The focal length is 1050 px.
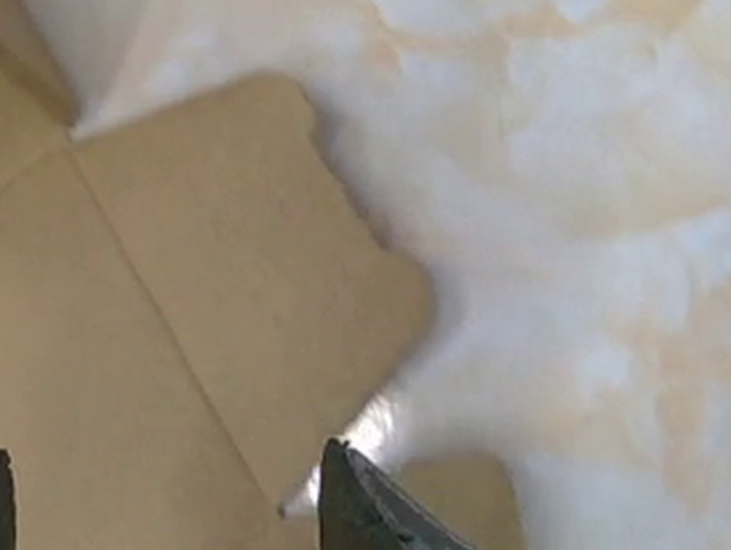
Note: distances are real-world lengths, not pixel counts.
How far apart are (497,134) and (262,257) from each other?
0.165ft

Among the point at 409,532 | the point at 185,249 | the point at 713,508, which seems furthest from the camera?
the point at 185,249

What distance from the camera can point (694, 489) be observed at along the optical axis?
0.189m

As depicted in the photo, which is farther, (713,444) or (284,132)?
(284,132)

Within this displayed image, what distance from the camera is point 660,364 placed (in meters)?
0.194

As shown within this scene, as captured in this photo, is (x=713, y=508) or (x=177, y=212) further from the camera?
(x=177, y=212)

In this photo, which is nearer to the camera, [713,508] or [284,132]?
[713,508]

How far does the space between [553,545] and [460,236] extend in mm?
59

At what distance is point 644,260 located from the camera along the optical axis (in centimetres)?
19.7

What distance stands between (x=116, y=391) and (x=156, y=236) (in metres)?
0.032

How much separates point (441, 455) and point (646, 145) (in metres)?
0.067

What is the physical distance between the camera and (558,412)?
19.4cm

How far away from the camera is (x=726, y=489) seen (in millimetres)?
188

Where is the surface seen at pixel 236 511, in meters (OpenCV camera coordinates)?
(-0.025, 0.045, 0.198)

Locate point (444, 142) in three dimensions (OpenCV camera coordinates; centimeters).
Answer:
(1.4, -2.5, 20.7)

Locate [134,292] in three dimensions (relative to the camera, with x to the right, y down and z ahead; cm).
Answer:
(-4.7, 0.3, 20.9)

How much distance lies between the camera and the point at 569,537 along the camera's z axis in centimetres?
19.0

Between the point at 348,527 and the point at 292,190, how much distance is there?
3.85 inches

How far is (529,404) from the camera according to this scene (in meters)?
0.195

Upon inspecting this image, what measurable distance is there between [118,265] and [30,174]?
2.9cm

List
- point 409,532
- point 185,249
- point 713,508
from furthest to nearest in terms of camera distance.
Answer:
point 185,249 > point 713,508 > point 409,532

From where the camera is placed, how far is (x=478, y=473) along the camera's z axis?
0.193 m

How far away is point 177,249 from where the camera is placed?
209mm
